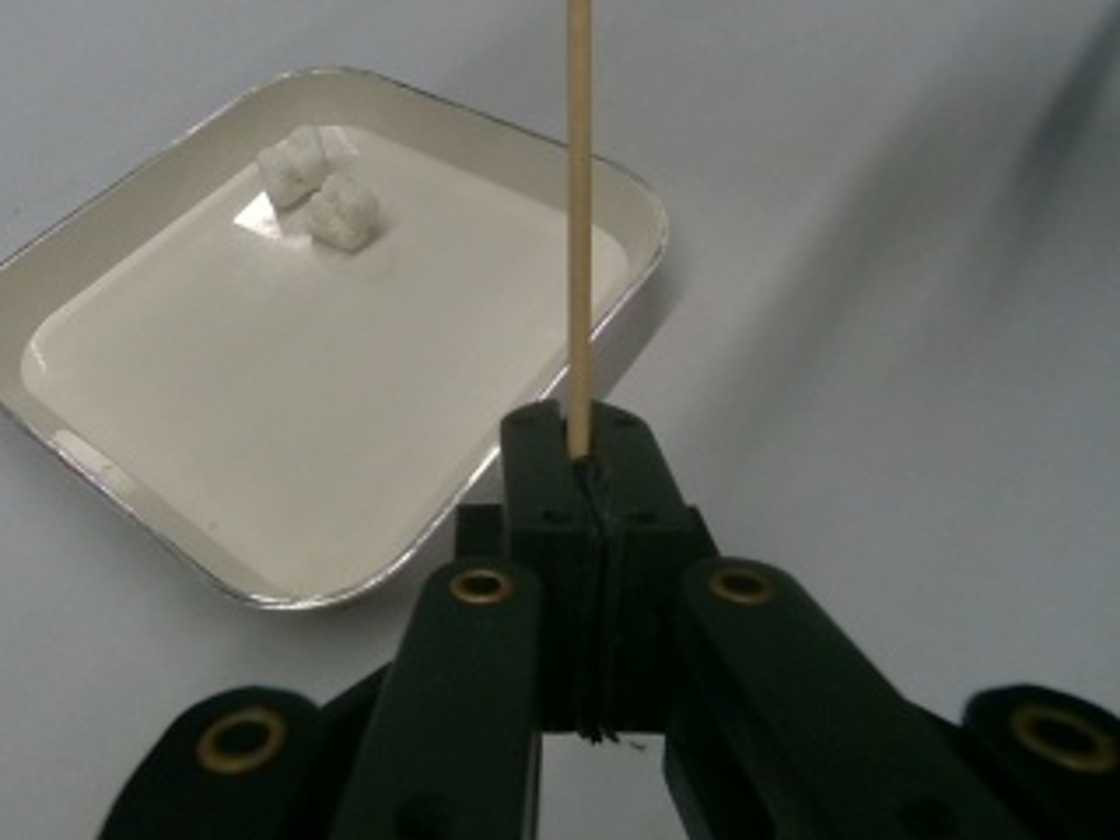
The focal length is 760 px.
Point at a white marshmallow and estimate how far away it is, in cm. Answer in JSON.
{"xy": [344, 218], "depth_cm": 21.7}
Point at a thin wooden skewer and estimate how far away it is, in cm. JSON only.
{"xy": [579, 439], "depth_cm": 9.5}
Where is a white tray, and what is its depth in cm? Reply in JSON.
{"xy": [271, 379], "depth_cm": 20.0}
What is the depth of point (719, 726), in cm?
6.5
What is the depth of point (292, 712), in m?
0.060
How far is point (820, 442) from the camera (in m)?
0.178
